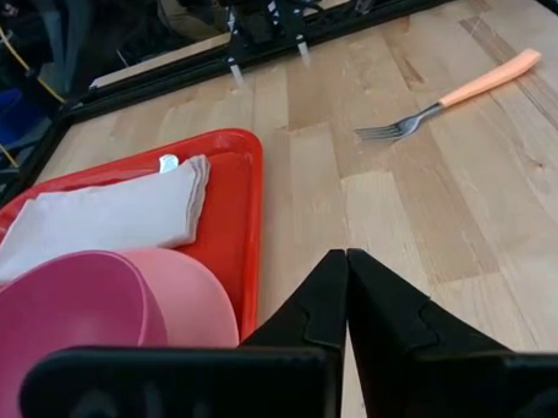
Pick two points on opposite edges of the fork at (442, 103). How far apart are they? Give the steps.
Real span ≈ 19.5 cm
Edge pixels: (366, 140), (540, 57)
Span in pixels = √((540 - 366)² + (140 - 57)²) = 193 px
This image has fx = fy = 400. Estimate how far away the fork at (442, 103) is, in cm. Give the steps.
Depth = focal length × real span / span in pixels = 400 × 19.5 / 193 = 40.4 cm
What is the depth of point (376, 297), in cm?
7.6
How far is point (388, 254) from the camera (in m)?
0.30
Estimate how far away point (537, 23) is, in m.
0.46
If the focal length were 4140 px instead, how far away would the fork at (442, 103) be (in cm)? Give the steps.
Depth = focal length × real span / span in pixels = 4140 × 19.5 / 193 = 418.3 cm
